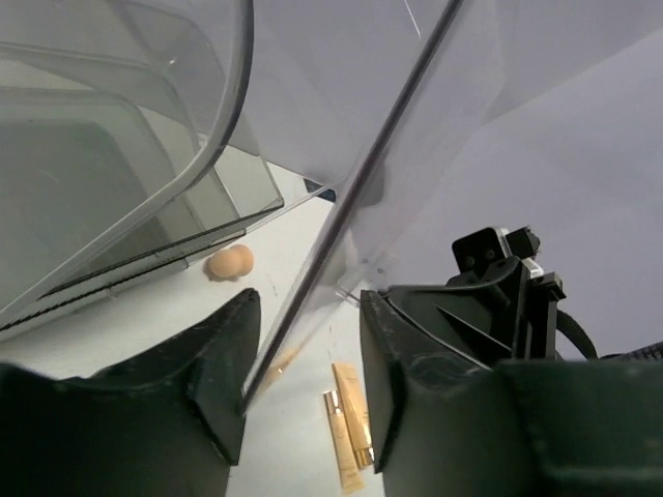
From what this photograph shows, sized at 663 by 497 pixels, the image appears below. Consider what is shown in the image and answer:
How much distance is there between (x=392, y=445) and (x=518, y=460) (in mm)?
51

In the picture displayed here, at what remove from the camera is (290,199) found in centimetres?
69.3

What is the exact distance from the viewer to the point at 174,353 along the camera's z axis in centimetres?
8.6

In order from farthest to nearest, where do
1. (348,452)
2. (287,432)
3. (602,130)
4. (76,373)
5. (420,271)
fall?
(420,271) > (602,130) > (348,452) > (287,432) > (76,373)

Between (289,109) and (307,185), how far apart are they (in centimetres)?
21.1

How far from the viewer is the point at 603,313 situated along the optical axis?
2.053 ft

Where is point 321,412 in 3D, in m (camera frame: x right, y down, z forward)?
(-0.003, 0.213, 0.541)

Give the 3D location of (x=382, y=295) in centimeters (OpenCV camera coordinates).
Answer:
(2.9, 2.1, 20.3)

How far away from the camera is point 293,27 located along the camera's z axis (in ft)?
1.42

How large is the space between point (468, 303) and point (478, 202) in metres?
0.56

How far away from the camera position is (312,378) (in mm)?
553

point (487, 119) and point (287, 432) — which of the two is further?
point (487, 119)

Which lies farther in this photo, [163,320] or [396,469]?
[163,320]

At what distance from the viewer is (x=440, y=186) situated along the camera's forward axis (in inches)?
31.01

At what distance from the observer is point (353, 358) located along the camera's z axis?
65.7 centimetres

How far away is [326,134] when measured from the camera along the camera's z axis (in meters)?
0.65

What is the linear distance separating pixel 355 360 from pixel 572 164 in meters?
0.48

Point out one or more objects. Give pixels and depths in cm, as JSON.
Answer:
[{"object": "sponge", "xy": [230, 262], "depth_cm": 47.3}, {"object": "stick", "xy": [357, 414], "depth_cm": 56.9}, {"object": "tube", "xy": [345, 456], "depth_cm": 53.1}]
